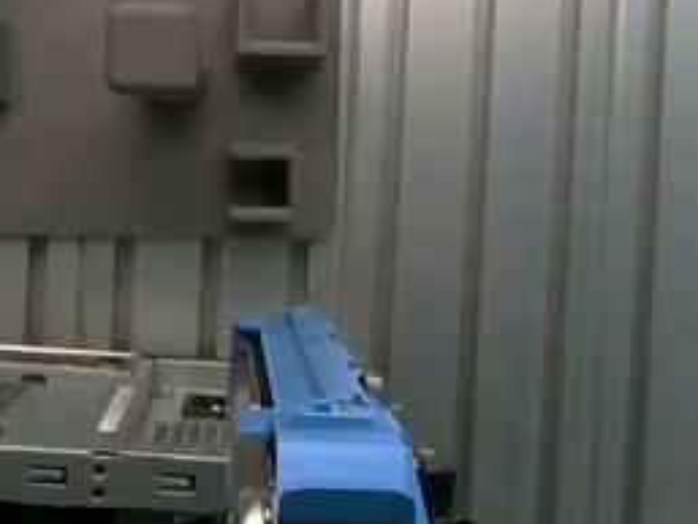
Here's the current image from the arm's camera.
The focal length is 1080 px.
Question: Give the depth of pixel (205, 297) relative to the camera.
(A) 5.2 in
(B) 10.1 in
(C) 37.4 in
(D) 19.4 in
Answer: D

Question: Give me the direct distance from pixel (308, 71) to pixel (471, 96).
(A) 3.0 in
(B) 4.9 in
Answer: A

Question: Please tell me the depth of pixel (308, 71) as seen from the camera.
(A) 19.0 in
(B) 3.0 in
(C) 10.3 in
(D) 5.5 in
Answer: A

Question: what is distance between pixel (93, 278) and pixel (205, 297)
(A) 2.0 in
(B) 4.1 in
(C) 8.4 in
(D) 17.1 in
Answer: A

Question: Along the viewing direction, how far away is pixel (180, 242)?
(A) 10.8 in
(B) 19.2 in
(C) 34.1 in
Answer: B

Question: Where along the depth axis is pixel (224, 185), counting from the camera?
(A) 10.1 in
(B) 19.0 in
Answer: B

